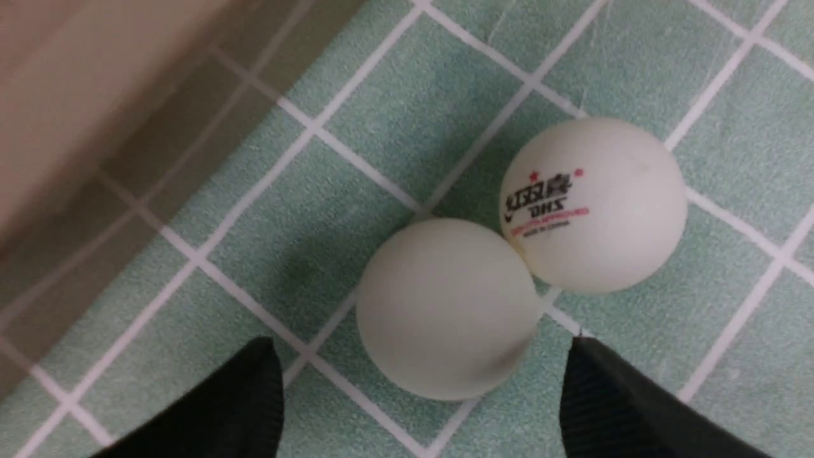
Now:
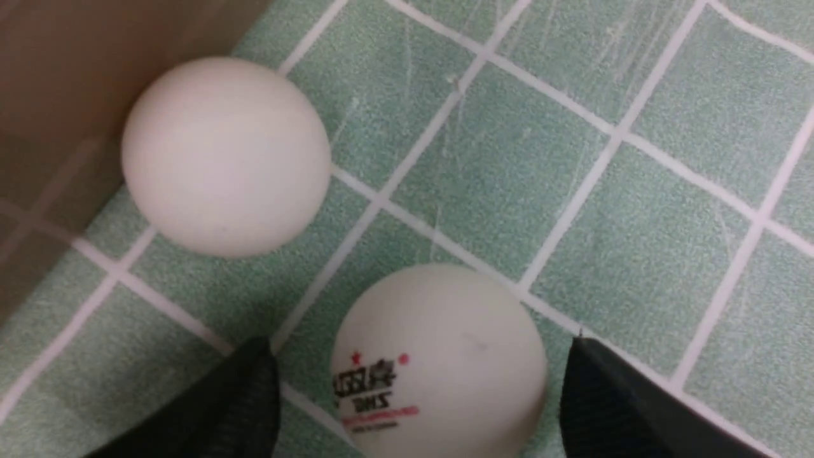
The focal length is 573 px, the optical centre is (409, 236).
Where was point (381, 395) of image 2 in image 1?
[557, 201]
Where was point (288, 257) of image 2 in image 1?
[451, 125]
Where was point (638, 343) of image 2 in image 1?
[756, 217]
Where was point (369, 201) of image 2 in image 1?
[522, 82]
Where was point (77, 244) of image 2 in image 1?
[282, 102]
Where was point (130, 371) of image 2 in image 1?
[323, 204]
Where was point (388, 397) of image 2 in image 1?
[563, 201]
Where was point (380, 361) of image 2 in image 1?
[557, 175]
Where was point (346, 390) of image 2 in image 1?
[522, 203]
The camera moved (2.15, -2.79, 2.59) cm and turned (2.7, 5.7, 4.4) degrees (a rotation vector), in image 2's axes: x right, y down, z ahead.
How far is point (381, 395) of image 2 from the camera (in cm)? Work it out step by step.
In image 1: (557, 201)
Lens distortion: small
With the camera's turn undone = (557, 201) rotated by (-2.7, -5.7, -4.4) degrees = (495, 220)
Disparity in y = 220 − 395 = -175 px
Pixels from centre = 220 − 236 = -16 px
Depth = (focal length × move down − pixels from centre × move ahead) ÷ disparity = (573 × (-2.79) − (-16) × 2.59) ÷ (-175) = (-1598.67 − (-41.44)) ÷ (-175) = -1557.23 ÷ (-175) = 8.9 cm
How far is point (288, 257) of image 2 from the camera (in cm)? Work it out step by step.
In image 1: (451, 125)
Lens distortion: small
With the camera's turn undone = (451, 125) rotated by (-2.7, -5.7, -4.4) degrees = (386, 152)
Disparity in y = 152 − 257 = -105 px
Pixels from centre = 152 − 236 = -84 px
Depth = (focal length × move down − pixels from centre × move ahead) ÷ disparity = (573 × (-2.79) − (-84) × 2.59) ÷ (-105) = (-1598.67 − (-217.56)) ÷ (-105) = -1381.11 ÷ (-105) = 13.2 cm
